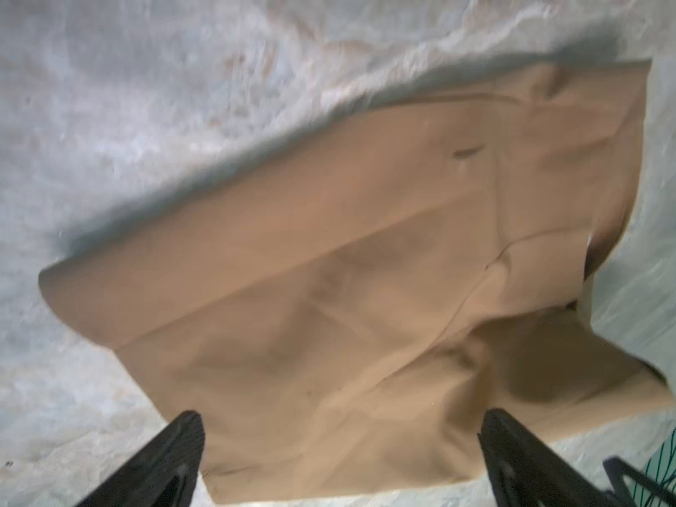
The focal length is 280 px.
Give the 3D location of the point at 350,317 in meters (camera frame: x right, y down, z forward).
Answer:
(0.009, 0.045, 0.213)

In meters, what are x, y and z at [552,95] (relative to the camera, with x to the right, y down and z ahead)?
(0.147, -0.102, 0.191)

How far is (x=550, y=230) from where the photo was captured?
0.233 meters

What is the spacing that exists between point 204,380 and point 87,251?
111 millimetres

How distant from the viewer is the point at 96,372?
0.695 ft

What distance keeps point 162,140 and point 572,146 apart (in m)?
0.285

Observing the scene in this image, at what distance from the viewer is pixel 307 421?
229 mm

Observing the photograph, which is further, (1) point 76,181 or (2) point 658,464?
(2) point 658,464

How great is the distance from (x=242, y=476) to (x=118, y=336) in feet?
0.493

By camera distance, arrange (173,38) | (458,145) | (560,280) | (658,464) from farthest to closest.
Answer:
(658,464)
(560,280)
(458,145)
(173,38)

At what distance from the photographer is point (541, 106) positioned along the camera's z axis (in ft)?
0.636

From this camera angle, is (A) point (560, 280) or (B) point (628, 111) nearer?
(B) point (628, 111)

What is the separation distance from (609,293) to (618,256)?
4.3 cm

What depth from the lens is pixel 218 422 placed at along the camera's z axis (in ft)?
0.720

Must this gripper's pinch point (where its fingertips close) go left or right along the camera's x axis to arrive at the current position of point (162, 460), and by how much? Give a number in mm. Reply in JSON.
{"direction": "left", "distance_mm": 46}

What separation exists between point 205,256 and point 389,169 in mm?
131

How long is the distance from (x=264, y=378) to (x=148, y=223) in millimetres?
127

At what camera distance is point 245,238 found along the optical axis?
183mm

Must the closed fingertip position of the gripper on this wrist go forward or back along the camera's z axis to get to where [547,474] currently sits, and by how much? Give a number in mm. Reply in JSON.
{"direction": "back", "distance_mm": 30}

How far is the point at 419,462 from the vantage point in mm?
273

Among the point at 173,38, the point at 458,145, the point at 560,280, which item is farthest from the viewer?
the point at 560,280

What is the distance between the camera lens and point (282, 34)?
166 mm

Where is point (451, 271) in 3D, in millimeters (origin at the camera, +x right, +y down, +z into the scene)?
(89, 13, 220)

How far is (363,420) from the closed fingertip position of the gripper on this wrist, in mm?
189

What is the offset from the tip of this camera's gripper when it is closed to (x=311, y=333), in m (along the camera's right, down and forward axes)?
(-0.022, 0.005, 0.115)

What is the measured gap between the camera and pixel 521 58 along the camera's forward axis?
196 mm

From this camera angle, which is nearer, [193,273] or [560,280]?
[193,273]
